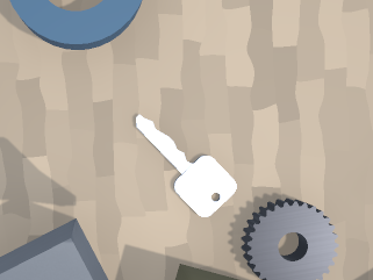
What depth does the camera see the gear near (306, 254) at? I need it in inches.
10.3
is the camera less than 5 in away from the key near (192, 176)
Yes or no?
No.
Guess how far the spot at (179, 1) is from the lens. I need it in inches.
10.4
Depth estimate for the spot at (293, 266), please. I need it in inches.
10.3
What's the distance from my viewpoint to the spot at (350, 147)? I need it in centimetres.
27.6
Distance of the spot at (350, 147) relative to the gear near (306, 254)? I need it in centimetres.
5.2
